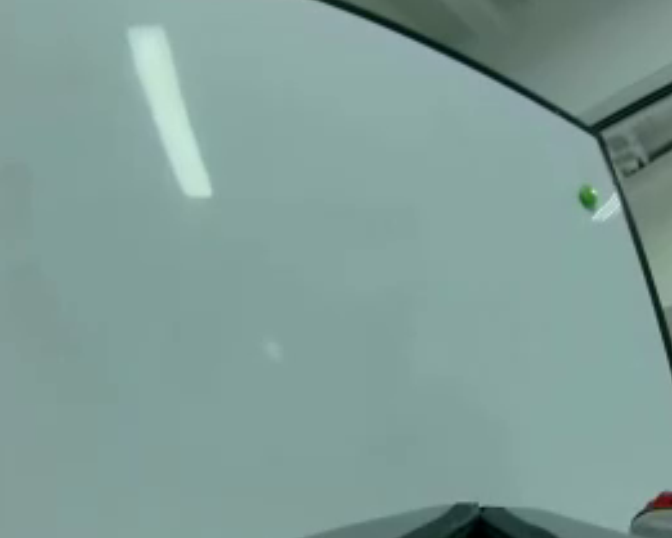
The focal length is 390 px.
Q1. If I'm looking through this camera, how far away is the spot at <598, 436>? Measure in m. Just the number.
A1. 0.247

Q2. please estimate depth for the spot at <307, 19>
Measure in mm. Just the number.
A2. 363

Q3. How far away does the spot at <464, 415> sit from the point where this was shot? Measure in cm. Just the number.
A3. 22.7

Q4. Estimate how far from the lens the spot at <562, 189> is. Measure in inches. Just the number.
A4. 15.0

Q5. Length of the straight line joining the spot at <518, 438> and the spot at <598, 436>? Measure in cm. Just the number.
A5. 9.2

